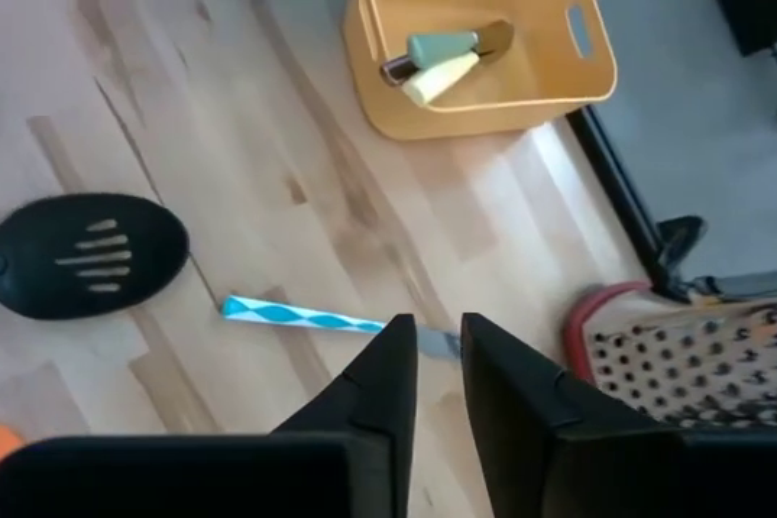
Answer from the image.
Is the green handle seen at (439, 48) or the orange bin seen at (554, 74) located farther from the gripper's fingertips? orange bin
Seen from the wrist camera, is moving the green handle seen at (439, 48) toward the blue-and-white handle seen at (249, 310) a move to the right or to the left? left
Starting from the blue-and-white handle seen at (249, 310), which way in the image do you go to reach the green handle seen at (439, 48): up or down? up
